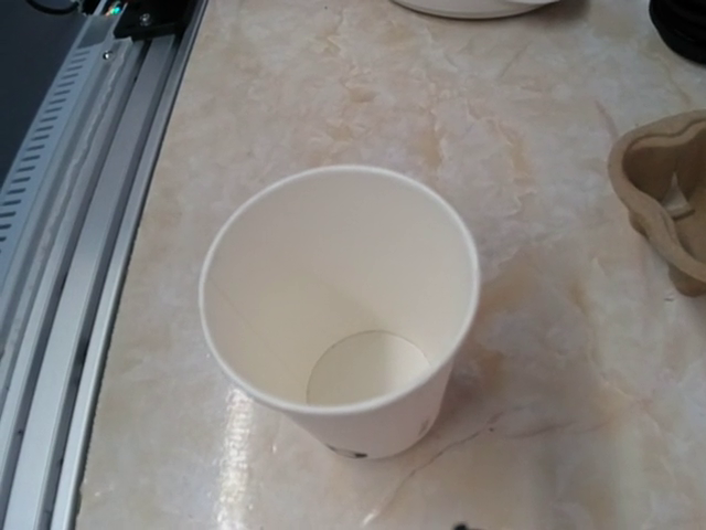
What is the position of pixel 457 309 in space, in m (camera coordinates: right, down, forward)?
(0.036, 0.015, 0.183)

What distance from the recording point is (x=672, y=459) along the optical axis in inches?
8.71

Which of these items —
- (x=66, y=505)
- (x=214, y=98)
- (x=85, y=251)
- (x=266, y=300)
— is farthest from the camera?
(x=214, y=98)

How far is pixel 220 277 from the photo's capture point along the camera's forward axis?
0.181 meters

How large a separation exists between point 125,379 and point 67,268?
10.0cm

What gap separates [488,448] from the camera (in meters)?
0.239

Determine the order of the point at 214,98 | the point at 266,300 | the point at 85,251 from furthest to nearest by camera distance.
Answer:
the point at 214,98 > the point at 85,251 > the point at 266,300

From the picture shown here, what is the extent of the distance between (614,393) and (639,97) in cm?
20.8

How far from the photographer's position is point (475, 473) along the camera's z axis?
234mm

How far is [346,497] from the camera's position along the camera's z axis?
0.777ft

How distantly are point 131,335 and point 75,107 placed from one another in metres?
0.230

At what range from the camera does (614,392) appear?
243 millimetres

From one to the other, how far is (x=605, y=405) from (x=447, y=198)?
142mm

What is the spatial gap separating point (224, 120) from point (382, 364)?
215mm

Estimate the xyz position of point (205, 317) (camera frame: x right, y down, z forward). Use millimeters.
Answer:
(-43, 16, 166)

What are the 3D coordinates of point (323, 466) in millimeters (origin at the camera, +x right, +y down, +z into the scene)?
(-11, 91, 246)

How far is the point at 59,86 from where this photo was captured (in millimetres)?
444

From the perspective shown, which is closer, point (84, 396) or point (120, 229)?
point (84, 396)

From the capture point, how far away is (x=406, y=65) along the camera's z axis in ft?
1.270

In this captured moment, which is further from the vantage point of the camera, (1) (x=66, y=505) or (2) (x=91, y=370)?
(2) (x=91, y=370)

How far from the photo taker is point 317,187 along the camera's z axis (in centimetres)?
19.4

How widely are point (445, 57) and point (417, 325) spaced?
0.223 metres

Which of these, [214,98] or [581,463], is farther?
[214,98]
